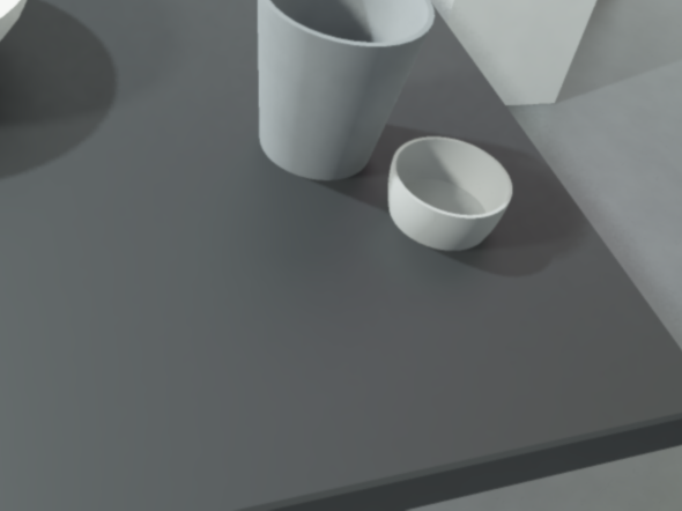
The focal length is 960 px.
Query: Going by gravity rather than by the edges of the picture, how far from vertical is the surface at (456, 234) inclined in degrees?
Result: 9
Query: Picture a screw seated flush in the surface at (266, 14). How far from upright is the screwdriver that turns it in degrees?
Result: 82
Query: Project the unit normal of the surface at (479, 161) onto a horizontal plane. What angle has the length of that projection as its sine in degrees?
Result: 86
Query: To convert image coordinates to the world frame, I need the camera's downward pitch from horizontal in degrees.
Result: 43
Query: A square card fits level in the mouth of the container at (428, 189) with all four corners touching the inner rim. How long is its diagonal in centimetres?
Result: 6.0
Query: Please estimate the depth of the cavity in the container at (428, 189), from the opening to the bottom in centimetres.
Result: 2.5
